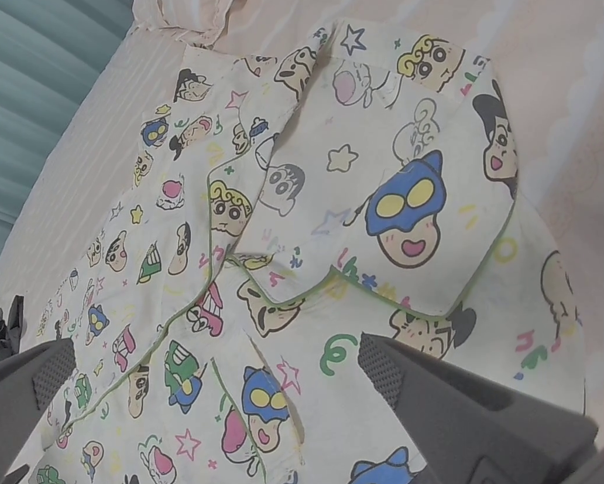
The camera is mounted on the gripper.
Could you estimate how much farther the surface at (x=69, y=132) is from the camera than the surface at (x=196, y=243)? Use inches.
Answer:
25.3
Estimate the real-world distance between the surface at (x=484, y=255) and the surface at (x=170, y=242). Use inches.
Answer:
9.7
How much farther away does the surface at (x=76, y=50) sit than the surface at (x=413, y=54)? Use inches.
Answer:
31.8
